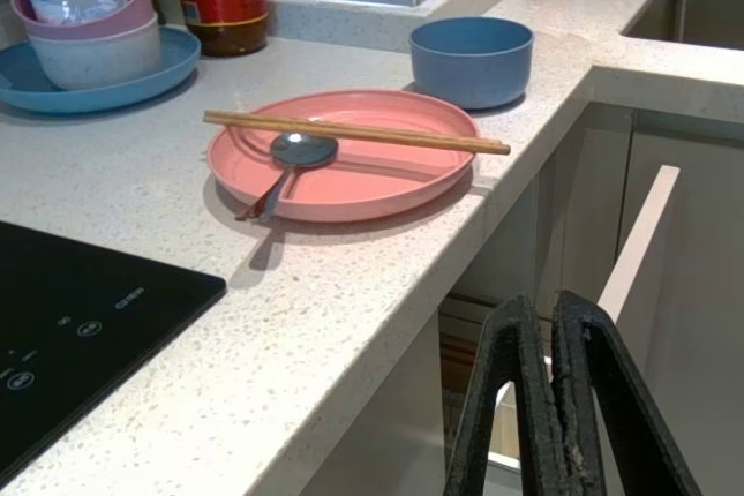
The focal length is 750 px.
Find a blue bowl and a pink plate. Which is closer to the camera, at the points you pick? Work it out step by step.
Blue bowl: at (455, 77), depth ≈ 63.1 cm
Pink plate: at (383, 175), depth ≈ 55.4 cm
Compare the depths: 55.4 < 63.1
Closer to the camera: pink plate
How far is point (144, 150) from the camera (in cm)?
59.4
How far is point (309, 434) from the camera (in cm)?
37.5
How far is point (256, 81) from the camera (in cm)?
72.0
